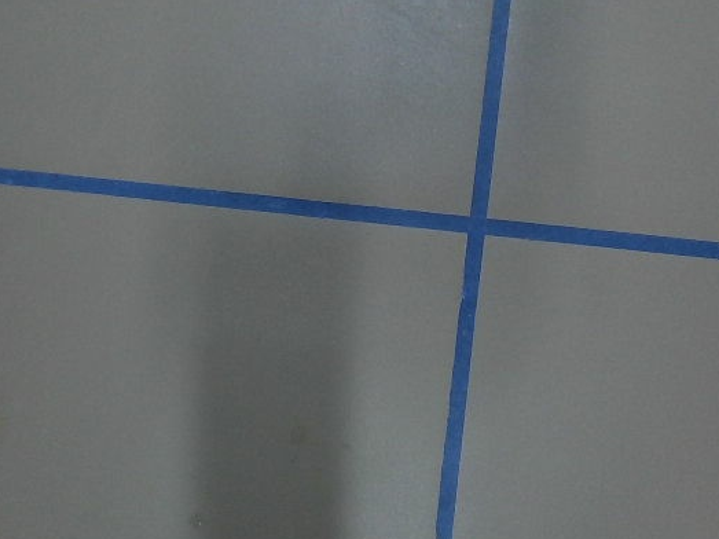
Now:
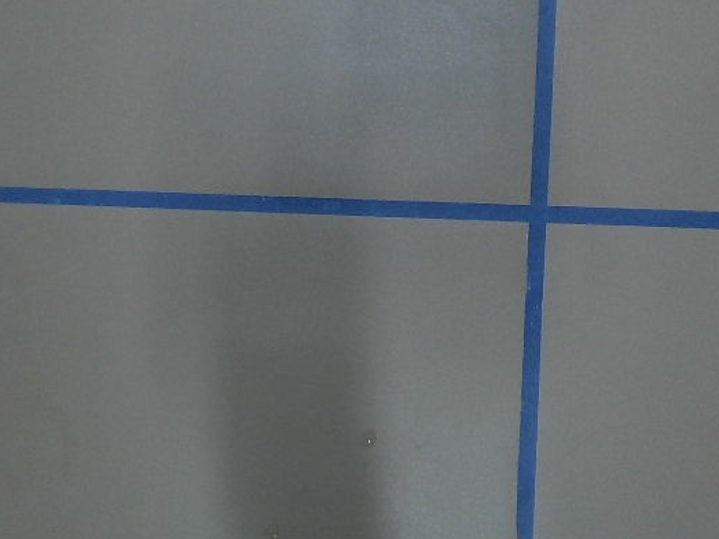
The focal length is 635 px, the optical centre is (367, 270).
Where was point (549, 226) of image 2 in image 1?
[486, 238]
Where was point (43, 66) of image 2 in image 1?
[6, 49]
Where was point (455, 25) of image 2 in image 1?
[410, 37]
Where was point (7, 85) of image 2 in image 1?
out of view
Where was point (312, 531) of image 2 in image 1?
[236, 523]
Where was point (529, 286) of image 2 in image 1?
[464, 295]
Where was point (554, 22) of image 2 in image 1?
[505, 42]
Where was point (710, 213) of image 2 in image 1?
[642, 236]
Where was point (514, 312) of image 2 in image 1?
[448, 320]
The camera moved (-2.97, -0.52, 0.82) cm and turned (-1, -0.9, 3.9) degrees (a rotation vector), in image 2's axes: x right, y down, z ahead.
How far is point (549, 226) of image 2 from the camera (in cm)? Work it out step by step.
Same point in image 1: (486, 238)
Lens distortion: small
With the camera's turn undone = (486, 238) rotated by (1, 0.9, -3.9) degrees = (494, 218)
Disparity in x = 494 - 549 = -55 px
Pixels from centre = 494 - 367 = 127 px
Depth = (focal length · move right - pixels from centre · move ahead) / disparity = (635 · (-2.97) - 127 · 0.82) / (-55) = (-1885.95 - 104.14) / (-55) = -1990.09 / (-55) = 36.2 cm
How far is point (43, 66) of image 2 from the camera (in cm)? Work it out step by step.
Same point in image 1: (6, 49)
Lens distortion: small
With the camera's turn undone = (6, 49) rotated by (1, 0.9, -3.9) degrees = (3, 63)
Disparity in x = 3 - 43 = -40 px
Pixels from centre = 3 - 367 = -364 px
Depth = (focal length · move right - pixels from centre · move ahead) / disparity = (635 · (-2.97) - (-364) · 0.82) / (-40) = (-1885.95 - (-298.48)) / (-40) = -1587.47 / (-40) = 39.7 cm
